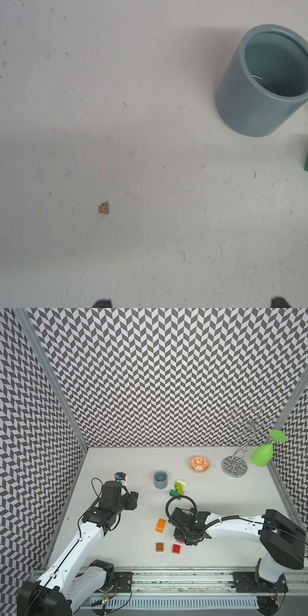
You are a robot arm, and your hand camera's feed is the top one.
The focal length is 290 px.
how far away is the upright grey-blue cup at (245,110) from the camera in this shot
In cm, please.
27.3 cm from the camera.
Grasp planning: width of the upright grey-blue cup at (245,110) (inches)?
I'd estimate 2.8 in.
